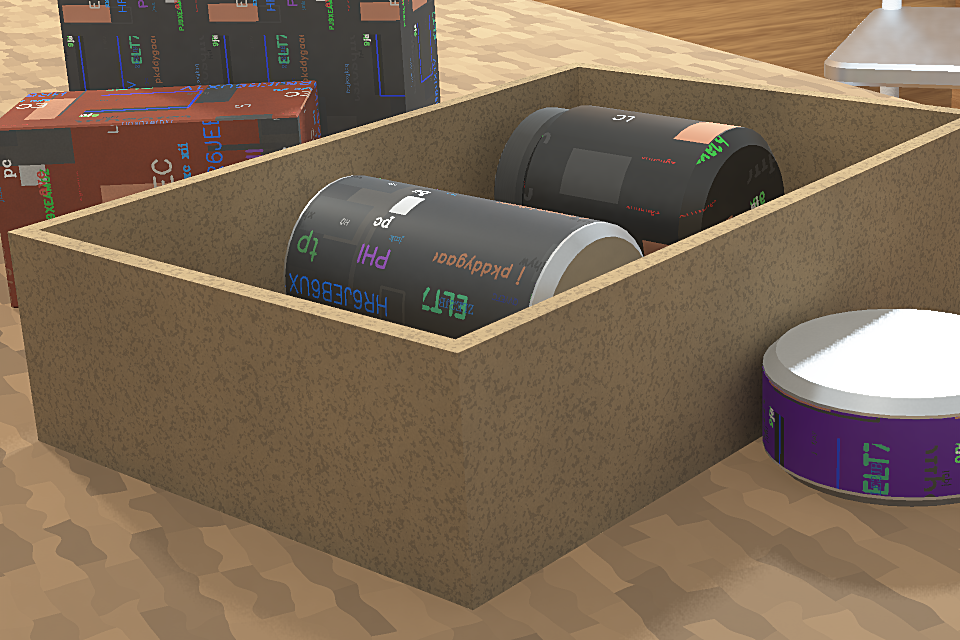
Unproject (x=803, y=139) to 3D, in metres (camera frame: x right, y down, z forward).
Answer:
(0.130, -0.073, 0.718)

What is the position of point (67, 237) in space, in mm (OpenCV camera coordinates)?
(-134, -27, 577)

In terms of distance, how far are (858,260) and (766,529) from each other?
13.0 cm

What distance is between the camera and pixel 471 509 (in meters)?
0.476

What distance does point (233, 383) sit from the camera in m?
0.528

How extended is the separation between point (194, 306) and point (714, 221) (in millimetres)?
224

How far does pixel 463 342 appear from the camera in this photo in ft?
1.530

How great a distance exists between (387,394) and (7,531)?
5.62 inches

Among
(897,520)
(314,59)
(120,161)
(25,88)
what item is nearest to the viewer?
(897,520)

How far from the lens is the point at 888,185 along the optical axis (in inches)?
24.26

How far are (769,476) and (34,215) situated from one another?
0.339 m

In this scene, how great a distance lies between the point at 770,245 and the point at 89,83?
0.394 m

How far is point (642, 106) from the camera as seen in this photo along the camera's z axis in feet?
2.519

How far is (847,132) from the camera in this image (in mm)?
704

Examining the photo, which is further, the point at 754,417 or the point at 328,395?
the point at 754,417

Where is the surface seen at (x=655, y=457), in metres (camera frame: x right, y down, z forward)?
(0.053, 0.042, 0.538)

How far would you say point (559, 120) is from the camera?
0.714 metres

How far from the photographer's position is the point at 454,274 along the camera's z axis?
1.927 feet

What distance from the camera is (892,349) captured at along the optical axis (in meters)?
0.555

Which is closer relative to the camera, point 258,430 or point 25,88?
point 258,430

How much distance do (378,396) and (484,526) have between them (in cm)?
4.5

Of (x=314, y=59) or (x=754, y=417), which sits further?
(x=314, y=59)

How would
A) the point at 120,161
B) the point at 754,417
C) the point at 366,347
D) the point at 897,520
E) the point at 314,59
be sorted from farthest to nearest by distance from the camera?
1. the point at 314,59
2. the point at 120,161
3. the point at 754,417
4. the point at 897,520
5. the point at 366,347
